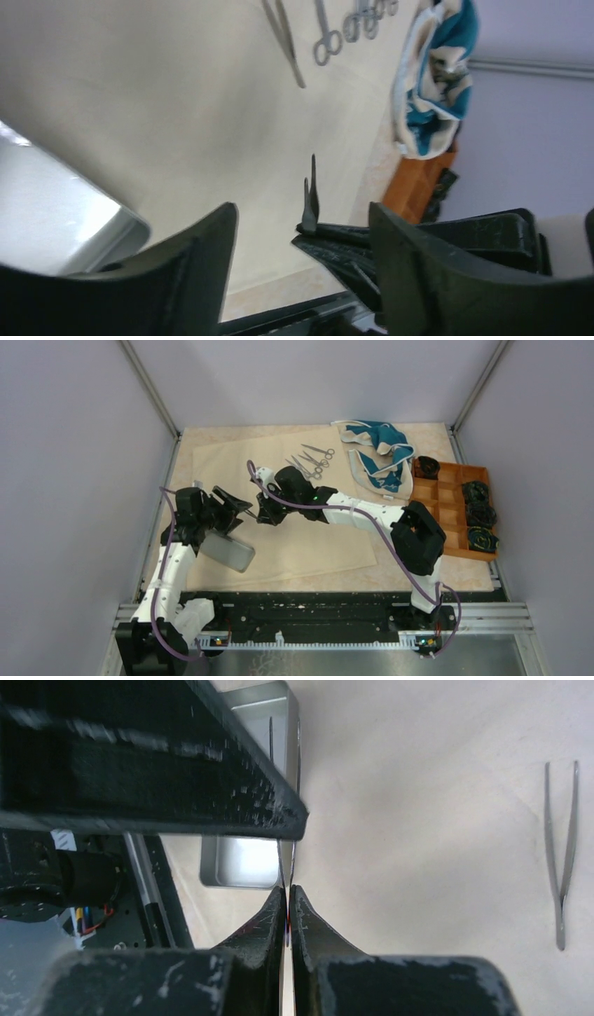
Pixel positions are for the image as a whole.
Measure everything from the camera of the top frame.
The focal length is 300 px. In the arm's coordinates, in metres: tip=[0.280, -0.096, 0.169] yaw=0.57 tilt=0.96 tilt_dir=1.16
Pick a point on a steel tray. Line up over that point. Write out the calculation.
Steel tray: pixel (56, 210)
Spot straight below the gripper: (158, 144)
Gap right in the picture ≈ -0.074 m
Gap up in the picture ≈ -0.028 m
Picture right, in the arm's axes = (cos(yaw), sin(yaw)) = (cos(0.57), sin(0.57)) = (0.842, 0.540)
Picture up, in the arm's axes = (-sin(yaw), cos(yaw)) = (-0.540, 0.842)
Move = gap right × picture right + gap up × picture up = -0.074 × (0.842, 0.540) + (-0.028) × (-0.540, 0.842) = (-0.047, -0.064) m
Target = tip + move = (0.280, -0.096) + (-0.047, -0.064) = (0.233, -0.160) m
Distance to move = √((-0.047)² + (-0.064)²) = 0.079 m
Already lined up (within 0.02 m)? 0.079 ≥ 0.02, so no
